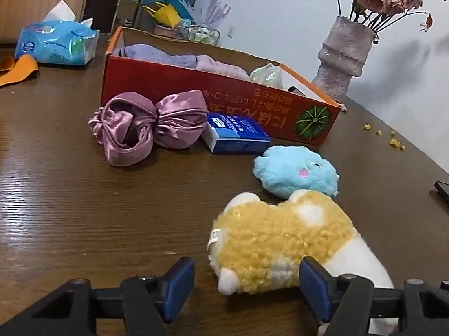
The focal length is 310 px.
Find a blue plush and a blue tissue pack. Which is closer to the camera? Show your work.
Blue plush: at (296, 177), depth ~ 27.8 cm
Blue tissue pack: at (237, 132), depth ~ 32.6 cm
Comparison: 27.8 < 32.6
Answer: blue plush
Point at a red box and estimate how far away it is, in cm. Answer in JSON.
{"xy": [217, 91], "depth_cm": 34.5}
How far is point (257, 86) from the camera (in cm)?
35.5
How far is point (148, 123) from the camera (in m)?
0.267
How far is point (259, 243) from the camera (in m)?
0.160
